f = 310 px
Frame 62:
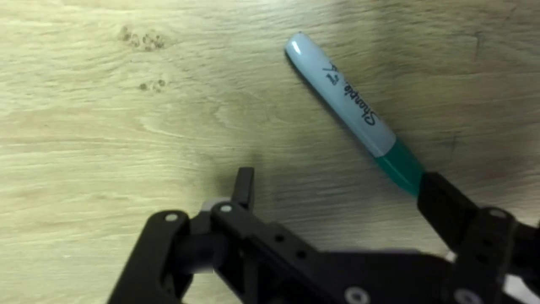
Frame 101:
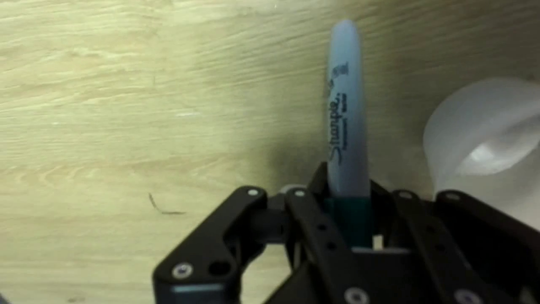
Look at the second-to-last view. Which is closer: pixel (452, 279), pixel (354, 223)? Pixel (452, 279).
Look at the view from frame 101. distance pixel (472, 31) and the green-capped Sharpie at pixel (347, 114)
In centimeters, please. Around 12.4cm.
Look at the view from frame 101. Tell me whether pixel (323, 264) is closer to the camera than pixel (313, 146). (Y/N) Y.
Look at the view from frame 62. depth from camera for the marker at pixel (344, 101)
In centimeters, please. Around 17.8cm.
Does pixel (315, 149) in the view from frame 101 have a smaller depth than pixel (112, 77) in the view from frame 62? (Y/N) N.
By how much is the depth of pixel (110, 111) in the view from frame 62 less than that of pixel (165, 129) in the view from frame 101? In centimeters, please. 6.1cm.
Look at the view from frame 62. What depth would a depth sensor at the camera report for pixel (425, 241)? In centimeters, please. Around 24.3cm.
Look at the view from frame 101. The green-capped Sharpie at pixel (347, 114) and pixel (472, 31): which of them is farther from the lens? Pixel (472, 31).
